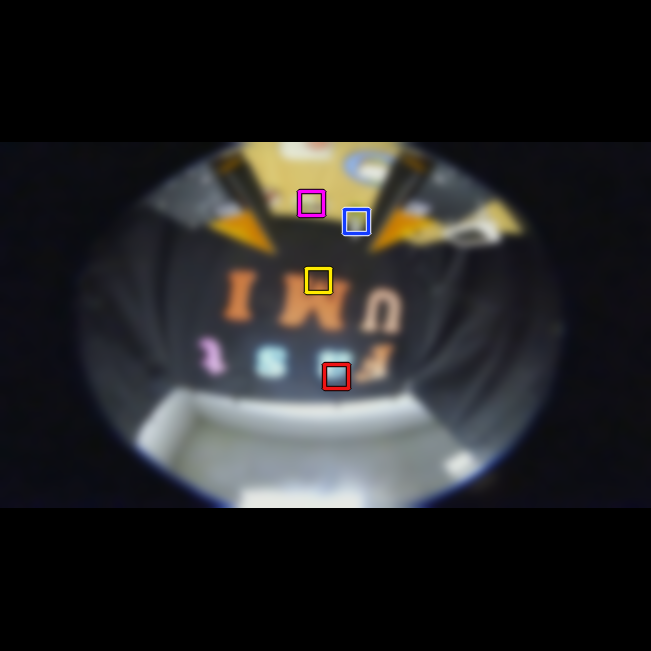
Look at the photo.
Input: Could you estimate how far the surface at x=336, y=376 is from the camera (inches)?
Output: 43.8
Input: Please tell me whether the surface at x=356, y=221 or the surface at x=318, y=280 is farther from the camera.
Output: surface at x=318, y=280
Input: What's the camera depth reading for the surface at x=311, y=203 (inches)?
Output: 21.5
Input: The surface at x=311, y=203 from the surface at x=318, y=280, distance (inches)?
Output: 18.4
